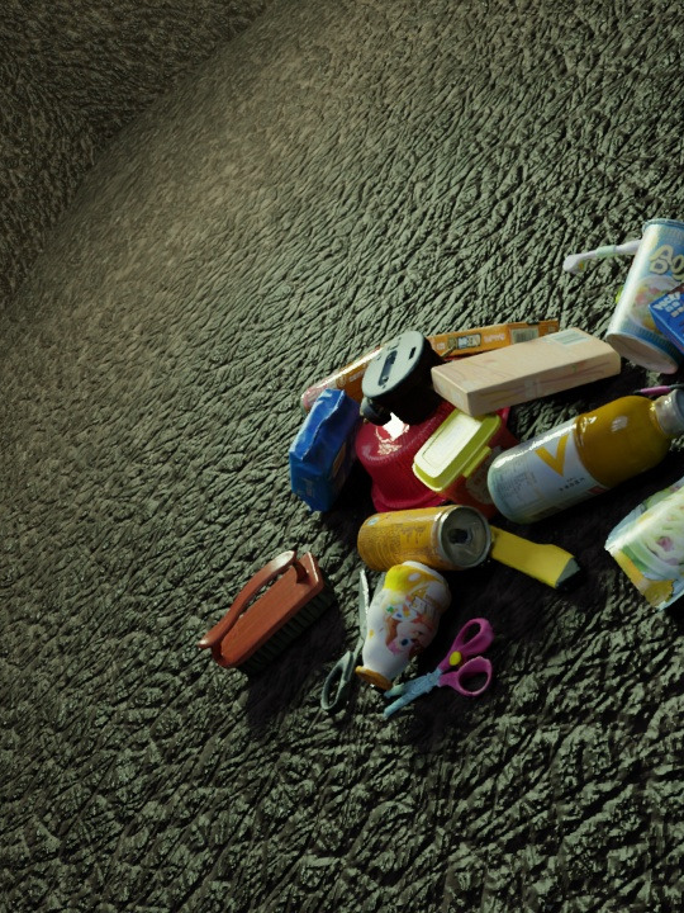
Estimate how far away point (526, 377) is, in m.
1.07
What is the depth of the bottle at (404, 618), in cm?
102.1
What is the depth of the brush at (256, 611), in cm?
118.3
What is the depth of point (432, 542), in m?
1.04
